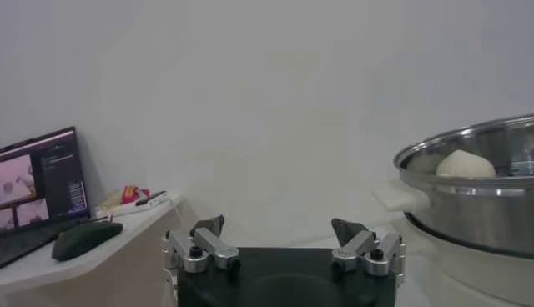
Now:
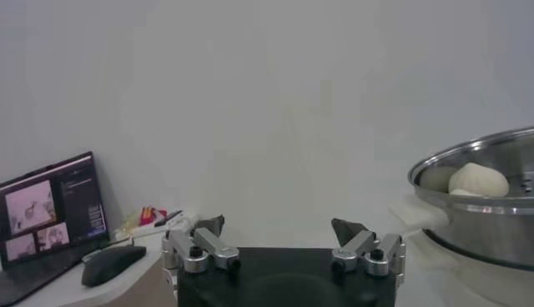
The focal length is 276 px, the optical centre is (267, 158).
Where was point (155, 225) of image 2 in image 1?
[137, 204]
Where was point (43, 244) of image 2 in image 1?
[22, 220]
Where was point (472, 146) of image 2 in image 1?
[462, 134]
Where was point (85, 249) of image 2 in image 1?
[64, 225]
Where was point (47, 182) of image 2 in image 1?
[27, 156]
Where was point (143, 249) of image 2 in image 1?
[120, 225]
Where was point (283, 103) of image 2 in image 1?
[273, 84]
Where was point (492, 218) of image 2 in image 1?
[475, 201]
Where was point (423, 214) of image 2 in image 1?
[405, 198]
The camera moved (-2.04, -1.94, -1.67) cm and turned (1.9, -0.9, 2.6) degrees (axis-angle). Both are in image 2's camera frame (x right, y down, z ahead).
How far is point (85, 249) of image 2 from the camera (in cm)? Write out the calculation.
In image 1: (64, 225)
Lens distortion: small
With the camera's turn undone = (64, 225) rotated by (-1.9, 0.9, -2.6) degrees = (72, 243)
Shift in x = 72 − 85 = -13 px
Pixels from centre = 72 − 267 = -195 px
Depth = (focal length × move right − pixels from centre × move ahead) / shift = (276 × (-2.04) − (-195) × (-1.67)) / (-13) = (-563.04 − 325.65) / (-13) = -888.69 / (-13) = 68.4 cm
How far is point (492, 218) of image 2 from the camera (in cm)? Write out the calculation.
In image 1: (475, 201)
Lens distortion: small
With the camera's turn undone = (475, 201) rotated by (-1.9, 0.9, -2.6) degrees = (485, 201)
Shift in y = 201 − 218 = -17 px
Pixels from centre = 201 − 158 = 43 px
Depth = (focal length × move down − pixels from centre × move ahead) / shift = (276 × (-1.94) − 43 × (-1.67)) / (-17) = (-535.44 − (-71.81)) / (-17) = -463.63 / (-17) = 27.3 cm
